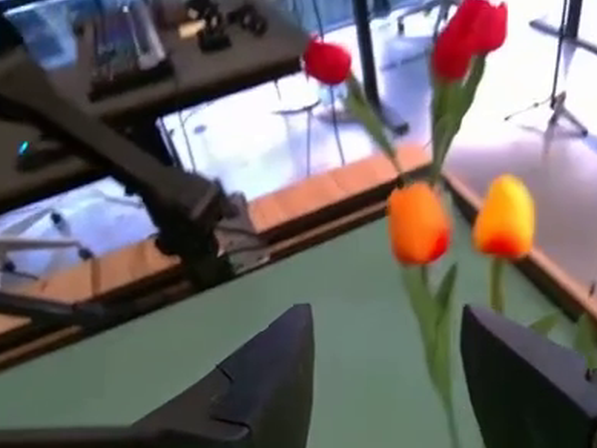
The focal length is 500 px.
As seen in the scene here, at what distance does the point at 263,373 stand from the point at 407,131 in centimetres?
257.8

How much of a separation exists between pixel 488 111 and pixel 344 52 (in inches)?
92.80

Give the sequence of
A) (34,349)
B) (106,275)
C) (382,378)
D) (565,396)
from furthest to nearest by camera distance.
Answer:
(106,275) > (34,349) > (382,378) > (565,396)

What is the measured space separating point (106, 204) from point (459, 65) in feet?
7.725

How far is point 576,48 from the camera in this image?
295.8 cm

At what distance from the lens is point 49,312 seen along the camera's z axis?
0.638m

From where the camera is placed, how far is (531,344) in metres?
0.080

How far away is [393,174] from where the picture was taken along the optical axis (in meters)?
0.814

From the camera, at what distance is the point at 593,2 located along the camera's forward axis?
345.1 cm

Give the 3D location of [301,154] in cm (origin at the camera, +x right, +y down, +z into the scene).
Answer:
(2.4, -35.6, 258.6)

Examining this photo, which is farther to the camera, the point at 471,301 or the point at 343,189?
the point at 343,189

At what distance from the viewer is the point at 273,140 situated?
274.1cm

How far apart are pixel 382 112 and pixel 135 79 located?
1972 millimetres

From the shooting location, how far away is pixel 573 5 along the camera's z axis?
2.959 metres

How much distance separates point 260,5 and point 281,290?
78.0 cm

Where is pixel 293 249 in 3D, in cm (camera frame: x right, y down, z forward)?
(-0.4, 3.7, 72.5)

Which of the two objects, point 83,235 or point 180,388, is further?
point 83,235

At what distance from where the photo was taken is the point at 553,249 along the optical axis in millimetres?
1744

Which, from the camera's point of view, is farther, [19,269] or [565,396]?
[19,269]

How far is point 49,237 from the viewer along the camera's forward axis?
2.365 metres

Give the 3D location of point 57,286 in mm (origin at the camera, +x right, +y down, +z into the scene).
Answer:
(-363, 95, 796)

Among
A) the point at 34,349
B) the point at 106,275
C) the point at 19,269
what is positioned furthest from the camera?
the point at 19,269

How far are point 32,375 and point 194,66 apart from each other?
608 millimetres
